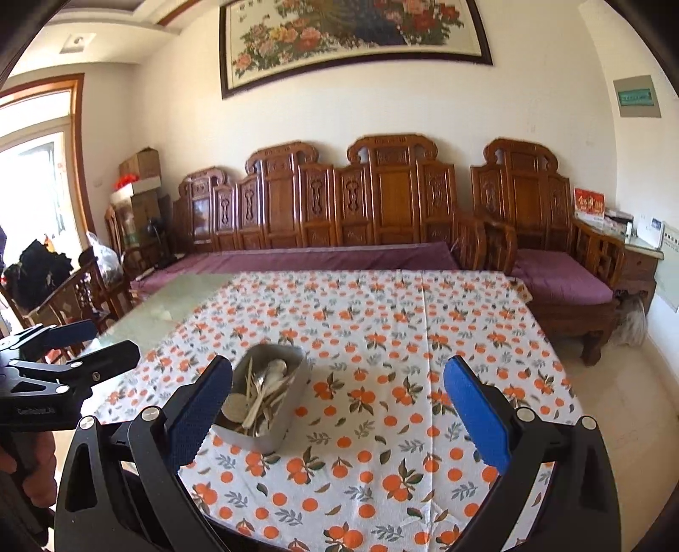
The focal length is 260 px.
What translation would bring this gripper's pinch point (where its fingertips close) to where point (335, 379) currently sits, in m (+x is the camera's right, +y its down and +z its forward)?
(-0.006, 0.136, 0.337)

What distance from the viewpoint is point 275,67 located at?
1227mm

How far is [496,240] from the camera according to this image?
37.38 inches

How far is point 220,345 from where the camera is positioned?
0.589m

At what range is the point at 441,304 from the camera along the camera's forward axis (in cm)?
64.8

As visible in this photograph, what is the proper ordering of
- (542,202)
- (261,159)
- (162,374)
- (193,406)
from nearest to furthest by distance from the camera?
1. (193,406)
2. (162,374)
3. (542,202)
4. (261,159)

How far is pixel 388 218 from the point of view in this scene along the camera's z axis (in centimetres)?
142.5

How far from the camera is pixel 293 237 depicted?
160.4cm

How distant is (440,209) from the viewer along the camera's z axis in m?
1.334

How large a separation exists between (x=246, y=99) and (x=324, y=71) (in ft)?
1.894

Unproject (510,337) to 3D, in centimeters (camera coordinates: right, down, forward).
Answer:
(38.8, 11.5, 48.7)

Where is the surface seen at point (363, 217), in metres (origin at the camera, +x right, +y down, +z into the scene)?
(0.143, -0.397, 1.460)

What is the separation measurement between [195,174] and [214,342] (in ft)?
5.514

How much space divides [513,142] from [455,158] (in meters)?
0.396

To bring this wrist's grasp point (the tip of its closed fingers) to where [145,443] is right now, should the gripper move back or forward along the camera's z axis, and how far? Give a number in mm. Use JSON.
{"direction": "back", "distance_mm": 77}

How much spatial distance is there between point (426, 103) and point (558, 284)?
118.4 cm

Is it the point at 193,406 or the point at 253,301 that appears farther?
the point at 253,301

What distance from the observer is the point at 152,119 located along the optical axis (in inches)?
61.13

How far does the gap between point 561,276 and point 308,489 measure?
122.6 cm

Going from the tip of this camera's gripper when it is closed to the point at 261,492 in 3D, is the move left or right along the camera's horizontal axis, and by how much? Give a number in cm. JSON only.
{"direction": "left", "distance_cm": 10.7}

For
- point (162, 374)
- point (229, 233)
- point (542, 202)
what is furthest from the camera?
point (229, 233)

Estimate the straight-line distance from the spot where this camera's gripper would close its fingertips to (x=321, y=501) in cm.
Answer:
27.5

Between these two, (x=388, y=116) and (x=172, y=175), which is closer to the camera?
(x=388, y=116)

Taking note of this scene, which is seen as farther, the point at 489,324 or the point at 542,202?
the point at 542,202

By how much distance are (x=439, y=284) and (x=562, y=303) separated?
0.587 meters

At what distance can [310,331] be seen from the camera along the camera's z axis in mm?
609

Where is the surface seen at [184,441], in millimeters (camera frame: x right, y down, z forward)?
(-53, 53, 67)
